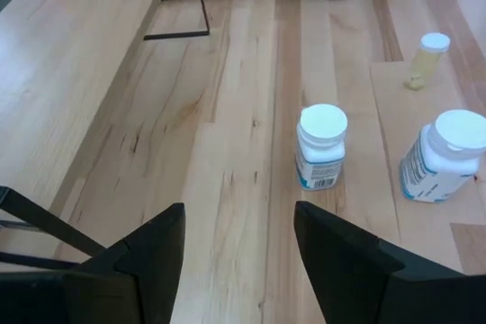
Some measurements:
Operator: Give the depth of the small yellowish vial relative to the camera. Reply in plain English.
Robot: The distance between the lens and the small yellowish vial is 304 mm.
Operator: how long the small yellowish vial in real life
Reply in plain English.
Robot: The longest visible dimension of the small yellowish vial is 65 mm.
